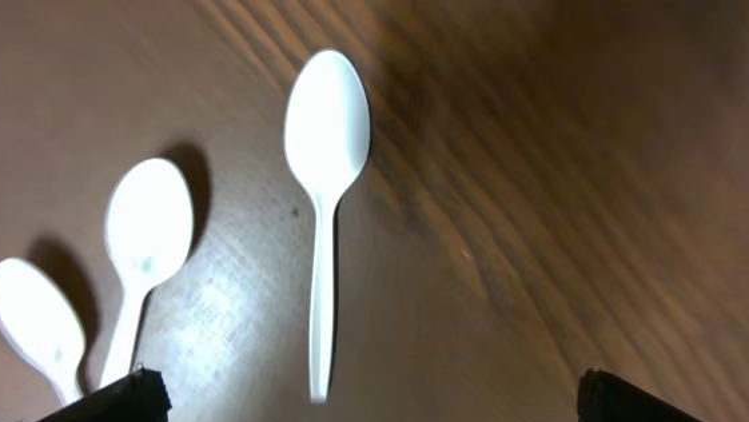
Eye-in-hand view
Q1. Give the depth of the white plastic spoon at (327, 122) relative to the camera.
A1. 0.191 meters

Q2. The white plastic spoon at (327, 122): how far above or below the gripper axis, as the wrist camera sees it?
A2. 0.035 meters up

